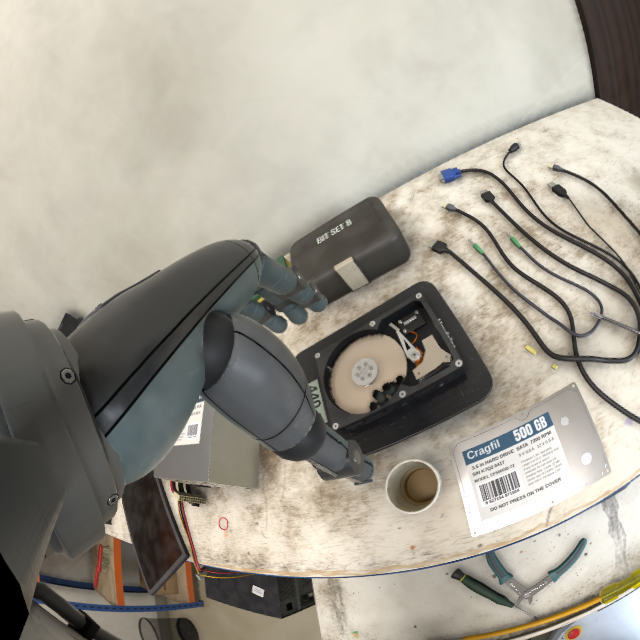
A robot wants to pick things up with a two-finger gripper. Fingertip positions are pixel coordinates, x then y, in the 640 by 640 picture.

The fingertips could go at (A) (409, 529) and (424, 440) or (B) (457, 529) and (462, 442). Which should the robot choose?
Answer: A

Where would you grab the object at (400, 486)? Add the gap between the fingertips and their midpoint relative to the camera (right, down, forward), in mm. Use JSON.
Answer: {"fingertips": [[418, 449], [422, 521]], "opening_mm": 71, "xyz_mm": [93, 152, 221]}

